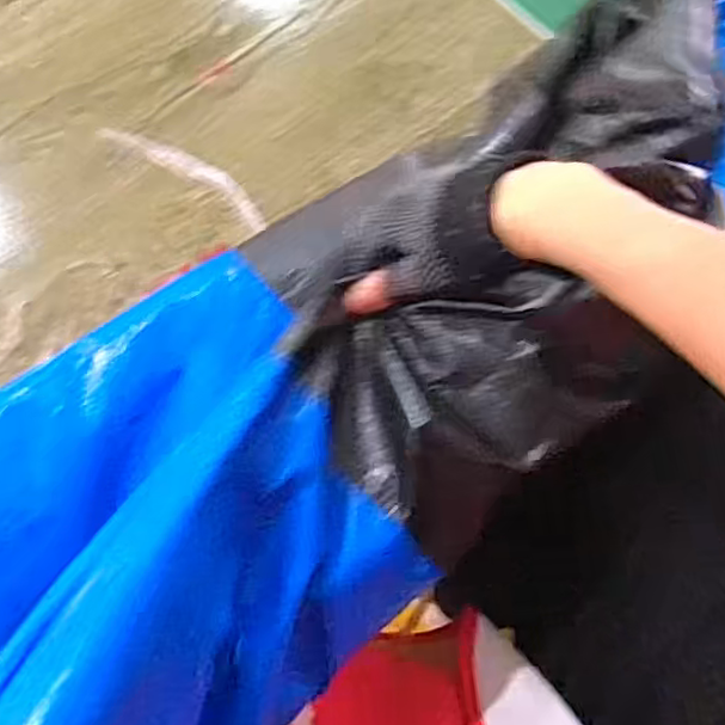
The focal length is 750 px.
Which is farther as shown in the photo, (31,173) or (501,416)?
(31,173)

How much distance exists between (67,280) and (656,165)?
35.4 cm

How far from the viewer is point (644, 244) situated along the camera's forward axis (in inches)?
12.52

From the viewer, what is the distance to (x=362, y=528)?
39.3 centimetres

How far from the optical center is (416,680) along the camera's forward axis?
0.51m

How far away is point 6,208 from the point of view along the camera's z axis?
0.48m

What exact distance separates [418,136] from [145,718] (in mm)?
383

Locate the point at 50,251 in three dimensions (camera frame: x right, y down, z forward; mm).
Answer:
(-203, -73, 474)

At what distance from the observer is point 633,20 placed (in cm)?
41.3

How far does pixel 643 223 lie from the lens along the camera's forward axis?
1.057 ft

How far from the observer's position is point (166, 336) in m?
0.43

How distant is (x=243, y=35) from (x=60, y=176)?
6.74 inches

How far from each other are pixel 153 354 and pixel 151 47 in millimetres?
252

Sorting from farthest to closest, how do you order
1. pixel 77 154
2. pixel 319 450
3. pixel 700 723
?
pixel 77 154 > pixel 700 723 > pixel 319 450

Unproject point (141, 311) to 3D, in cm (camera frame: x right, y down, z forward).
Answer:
(-13.1, -3.2, 43.9)

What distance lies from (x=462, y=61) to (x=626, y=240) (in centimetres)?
28.4

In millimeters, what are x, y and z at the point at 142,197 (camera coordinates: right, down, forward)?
(-149, -112, 490)

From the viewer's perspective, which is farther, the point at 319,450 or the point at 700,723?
the point at 700,723

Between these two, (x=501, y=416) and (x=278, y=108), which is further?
(x=278, y=108)

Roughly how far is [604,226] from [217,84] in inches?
12.53

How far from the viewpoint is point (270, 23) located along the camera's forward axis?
53.4 centimetres

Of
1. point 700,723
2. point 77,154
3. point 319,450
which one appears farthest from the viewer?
point 77,154

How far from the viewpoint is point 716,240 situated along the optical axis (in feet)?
1.01
